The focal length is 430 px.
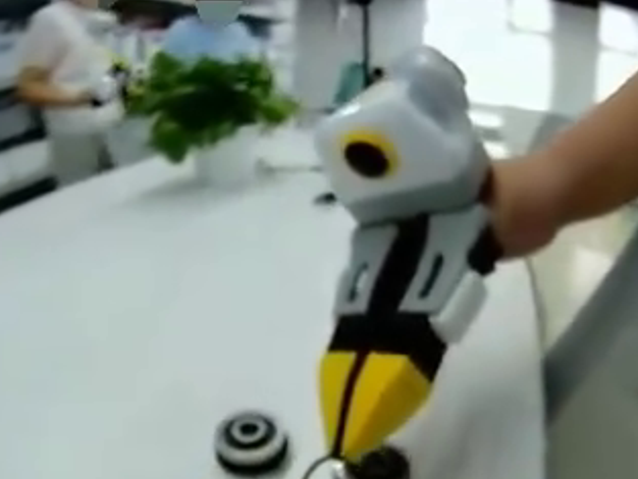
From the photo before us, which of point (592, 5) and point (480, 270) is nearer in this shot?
point (480, 270)

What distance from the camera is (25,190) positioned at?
2.227 metres

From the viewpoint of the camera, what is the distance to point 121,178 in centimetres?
115.0

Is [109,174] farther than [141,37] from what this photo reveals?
No

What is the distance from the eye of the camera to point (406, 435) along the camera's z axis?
24.5 centimetres

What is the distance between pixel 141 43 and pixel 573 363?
3.294m

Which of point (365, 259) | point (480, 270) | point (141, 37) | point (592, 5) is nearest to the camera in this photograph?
point (480, 270)

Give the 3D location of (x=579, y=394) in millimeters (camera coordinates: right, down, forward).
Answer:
(207, 112, 281)

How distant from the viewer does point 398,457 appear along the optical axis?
20.6 cm

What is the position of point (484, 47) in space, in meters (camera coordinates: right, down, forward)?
(1.756, -2.193, 4.226)

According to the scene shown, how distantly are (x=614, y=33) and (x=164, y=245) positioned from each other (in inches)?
207.91

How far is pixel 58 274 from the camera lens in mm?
513

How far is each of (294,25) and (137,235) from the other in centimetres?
445.0

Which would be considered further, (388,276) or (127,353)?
(127,353)

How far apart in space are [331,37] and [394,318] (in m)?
4.973

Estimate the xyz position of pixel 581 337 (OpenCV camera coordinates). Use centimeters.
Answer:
(21.1, 6.8, 29.6)

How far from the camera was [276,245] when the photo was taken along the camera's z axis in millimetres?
558

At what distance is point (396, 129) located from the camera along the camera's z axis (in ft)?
0.626

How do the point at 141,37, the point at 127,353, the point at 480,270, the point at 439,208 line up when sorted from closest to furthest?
the point at 480,270 → the point at 439,208 → the point at 127,353 → the point at 141,37

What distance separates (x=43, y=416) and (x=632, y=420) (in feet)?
1.370

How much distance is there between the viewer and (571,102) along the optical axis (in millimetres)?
4058

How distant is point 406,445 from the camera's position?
236 millimetres

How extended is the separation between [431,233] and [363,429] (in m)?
0.099
